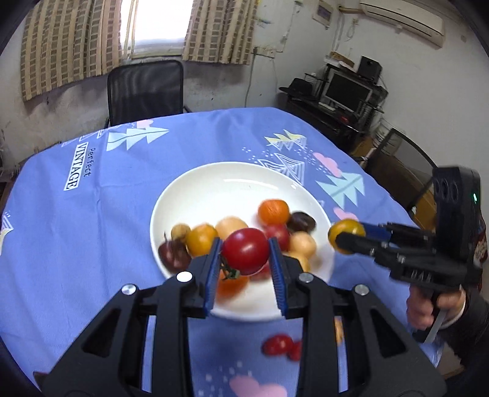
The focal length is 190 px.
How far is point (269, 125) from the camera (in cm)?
52.4
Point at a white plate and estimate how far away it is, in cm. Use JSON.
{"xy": [195, 195], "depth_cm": 28.4}
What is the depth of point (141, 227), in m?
0.235
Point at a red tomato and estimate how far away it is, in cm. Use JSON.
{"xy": [245, 250], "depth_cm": 10.3}
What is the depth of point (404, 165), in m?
1.165
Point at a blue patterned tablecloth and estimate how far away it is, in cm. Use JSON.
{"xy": [91, 213], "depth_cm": 22.3}
